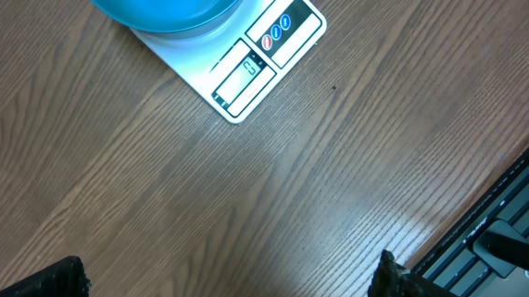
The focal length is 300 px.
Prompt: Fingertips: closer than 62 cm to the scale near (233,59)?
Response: Yes.

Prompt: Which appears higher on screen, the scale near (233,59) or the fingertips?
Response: The scale near (233,59).

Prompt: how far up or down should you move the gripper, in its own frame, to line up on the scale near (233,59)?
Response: 3.3 cm up.

